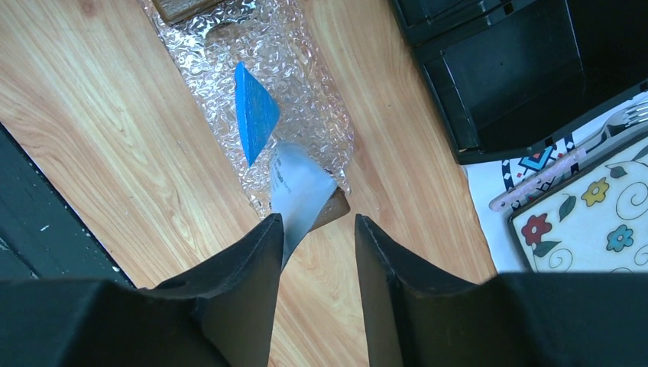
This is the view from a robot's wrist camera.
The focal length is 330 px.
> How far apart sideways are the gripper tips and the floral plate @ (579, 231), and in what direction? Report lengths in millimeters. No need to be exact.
right: 308
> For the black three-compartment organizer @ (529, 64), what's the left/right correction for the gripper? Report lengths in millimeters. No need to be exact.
right: 216
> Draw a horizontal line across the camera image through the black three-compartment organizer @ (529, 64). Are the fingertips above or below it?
below
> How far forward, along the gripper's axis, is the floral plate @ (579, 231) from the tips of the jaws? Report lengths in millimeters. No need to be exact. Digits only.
118
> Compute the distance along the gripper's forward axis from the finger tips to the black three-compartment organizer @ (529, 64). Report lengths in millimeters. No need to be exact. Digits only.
219
